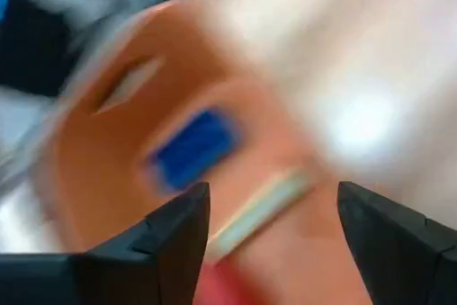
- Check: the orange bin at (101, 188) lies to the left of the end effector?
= Yes.
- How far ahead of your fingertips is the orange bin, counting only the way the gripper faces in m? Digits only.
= 0.083
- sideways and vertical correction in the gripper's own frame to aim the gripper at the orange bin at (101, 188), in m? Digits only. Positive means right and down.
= -0.112, 0.042
